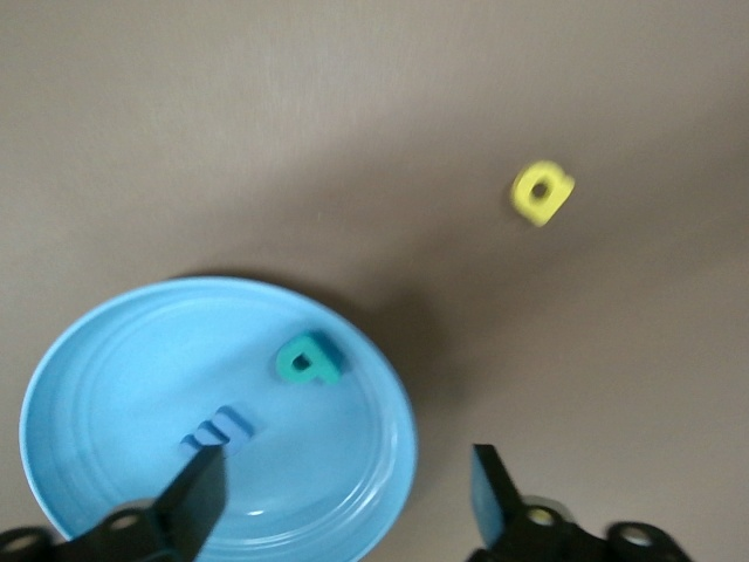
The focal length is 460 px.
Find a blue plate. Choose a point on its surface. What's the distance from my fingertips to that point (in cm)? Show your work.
Where the fingertips would meet: at (349, 457), depth ≈ 16.4 cm
Blue plate: at (94, 364), depth ≈ 22.6 cm
Forward = object depth - fingertip depth = 22.6 - 16.4 = 6.2 cm
Right of the fingertips ≈ -13.2 cm
Down from the fingertips ≈ -2.3 cm
Total distance = sqrt(forward^2 + right^2 + down^2) = sqrt(6.2^2 + (-13.2)^2 + (-2.3)^2) = 14.8 cm
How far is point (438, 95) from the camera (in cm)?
21.2
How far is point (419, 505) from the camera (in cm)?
28.2
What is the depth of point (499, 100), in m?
0.214
